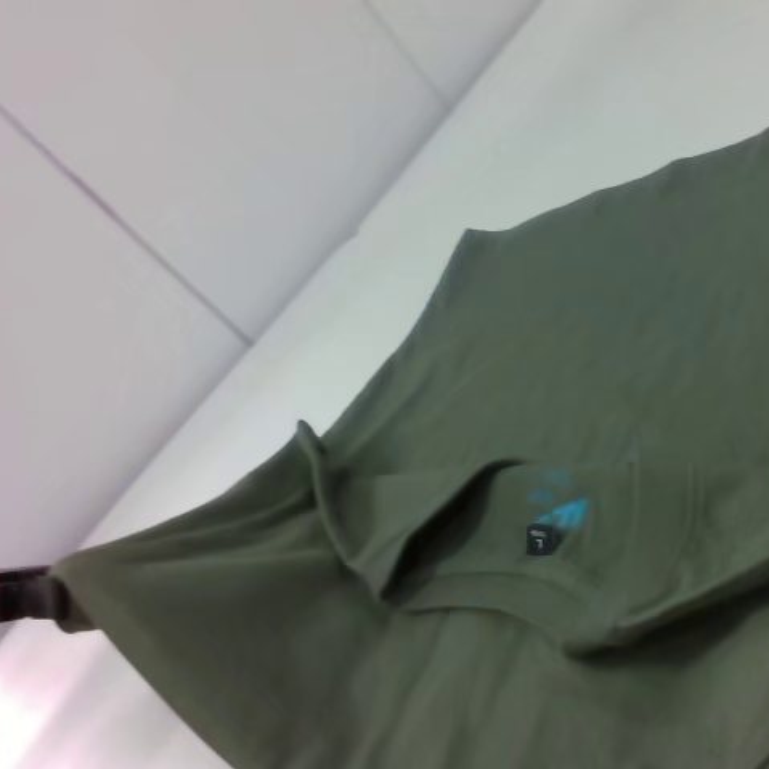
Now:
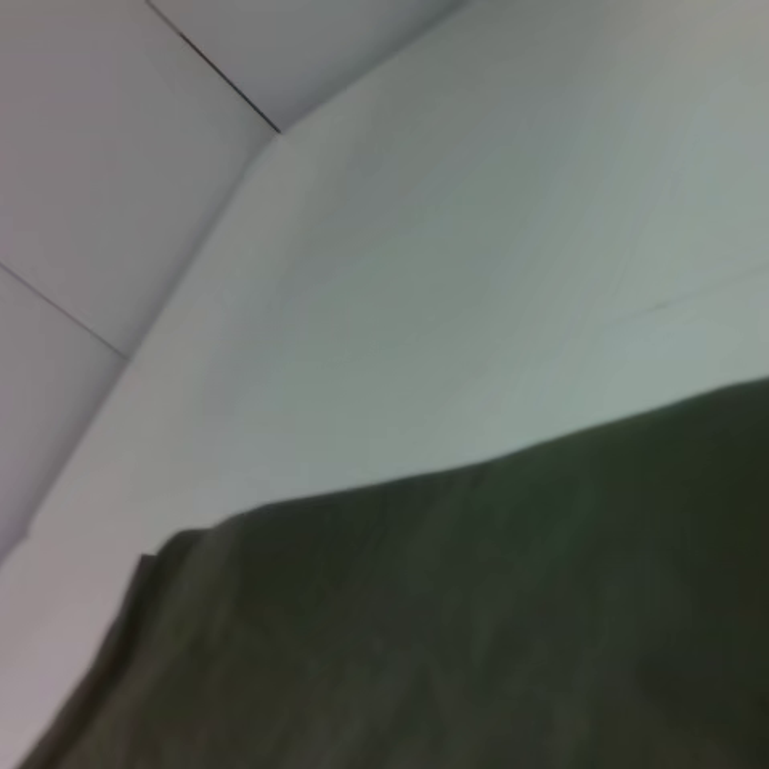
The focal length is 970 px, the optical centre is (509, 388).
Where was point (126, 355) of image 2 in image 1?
[452, 105]
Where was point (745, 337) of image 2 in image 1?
out of view
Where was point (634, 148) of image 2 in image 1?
out of view
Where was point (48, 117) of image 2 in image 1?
out of view
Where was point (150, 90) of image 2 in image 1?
out of view
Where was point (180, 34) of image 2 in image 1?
out of view
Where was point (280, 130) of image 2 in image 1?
out of view
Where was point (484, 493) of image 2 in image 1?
out of view
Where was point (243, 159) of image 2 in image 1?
out of view
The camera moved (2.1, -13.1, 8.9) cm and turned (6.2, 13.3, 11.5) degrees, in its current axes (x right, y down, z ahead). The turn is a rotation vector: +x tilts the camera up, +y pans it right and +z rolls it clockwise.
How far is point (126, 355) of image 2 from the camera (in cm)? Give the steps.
In image 1: (452, 105)
Lens distortion: small
Corrected for the turn = (452, 105) rotated by (-6.2, -13.3, -11.5) degrees = (177, 245)
Parallax in y = 245 - 355 = -110 px
Pixels from centre = 245 - 388 = -143 px
Depth = (focal length · move down - pixels from centre · move ahead) / parallax = (970 · (-13.1) - (-143) · 8.9) / (-110) = (-12707 - (-1272.7)) / (-110) = -11434.3 / (-110) = 103.9 cm
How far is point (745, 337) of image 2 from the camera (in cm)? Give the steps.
In image 1: out of view, so can't triangulate
Estimated depth ≈ 40.4 cm
